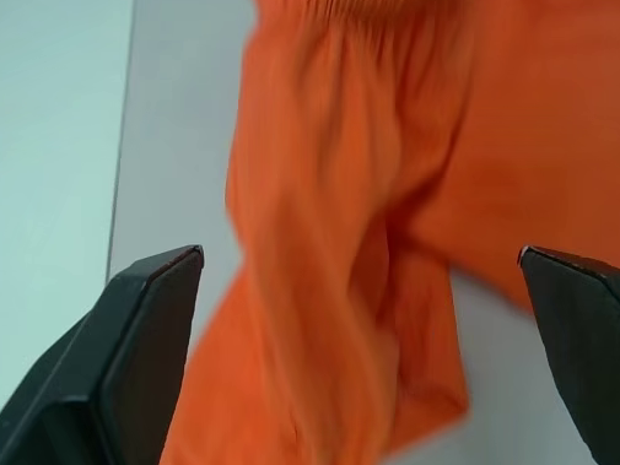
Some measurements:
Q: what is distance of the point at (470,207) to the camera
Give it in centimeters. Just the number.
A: 23.4
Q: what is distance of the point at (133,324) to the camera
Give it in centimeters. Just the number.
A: 7.0
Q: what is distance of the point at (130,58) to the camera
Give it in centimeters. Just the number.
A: 42.5
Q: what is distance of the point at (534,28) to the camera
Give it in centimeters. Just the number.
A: 27.9
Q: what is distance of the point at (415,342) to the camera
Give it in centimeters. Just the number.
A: 23.4
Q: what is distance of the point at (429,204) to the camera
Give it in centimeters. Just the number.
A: 24.0
